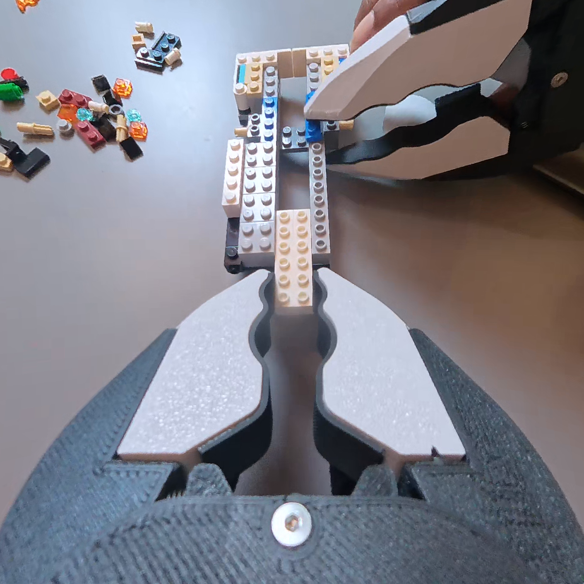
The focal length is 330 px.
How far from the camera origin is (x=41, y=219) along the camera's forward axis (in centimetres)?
17.3

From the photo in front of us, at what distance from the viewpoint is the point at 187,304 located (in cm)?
16.8

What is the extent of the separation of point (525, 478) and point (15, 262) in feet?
0.697

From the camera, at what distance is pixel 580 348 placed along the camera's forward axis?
0.181m

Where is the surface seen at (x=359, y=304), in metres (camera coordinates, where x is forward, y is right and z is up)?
(0.105, 0.021, -0.004)

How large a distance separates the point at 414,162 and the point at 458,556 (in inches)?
6.72

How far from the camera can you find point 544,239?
200mm

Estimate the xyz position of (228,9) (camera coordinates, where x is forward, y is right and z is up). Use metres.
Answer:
(0.229, -0.043, 0.190)

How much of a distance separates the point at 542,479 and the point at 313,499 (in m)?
0.042

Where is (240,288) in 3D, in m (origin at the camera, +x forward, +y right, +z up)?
(0.112, -0.017, 0.001)

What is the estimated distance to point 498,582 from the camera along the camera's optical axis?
44 millimetres

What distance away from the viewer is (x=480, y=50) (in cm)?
13.2

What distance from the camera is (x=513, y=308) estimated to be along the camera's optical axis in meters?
0.185

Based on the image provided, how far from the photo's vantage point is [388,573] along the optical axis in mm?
44

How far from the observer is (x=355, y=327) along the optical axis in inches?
3.74
